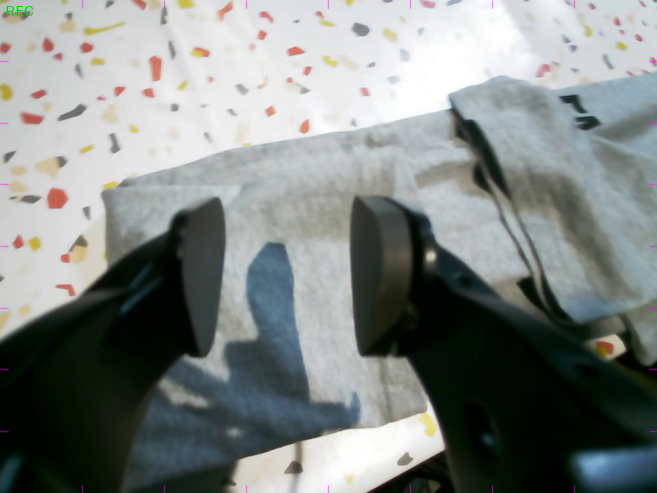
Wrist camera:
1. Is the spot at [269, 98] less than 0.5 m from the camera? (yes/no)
Yes
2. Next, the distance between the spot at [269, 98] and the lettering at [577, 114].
0.22 m
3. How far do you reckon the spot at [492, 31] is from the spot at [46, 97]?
0.33 m
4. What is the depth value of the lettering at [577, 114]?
0.28 m
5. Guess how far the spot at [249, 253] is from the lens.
0.21 m
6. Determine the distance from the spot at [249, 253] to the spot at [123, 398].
0.14 m
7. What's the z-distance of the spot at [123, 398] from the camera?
0.07 m
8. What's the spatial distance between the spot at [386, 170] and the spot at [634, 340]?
0.19 m
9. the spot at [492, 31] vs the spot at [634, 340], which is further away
The spot at [492, 31]
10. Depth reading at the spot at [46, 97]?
0.23 m
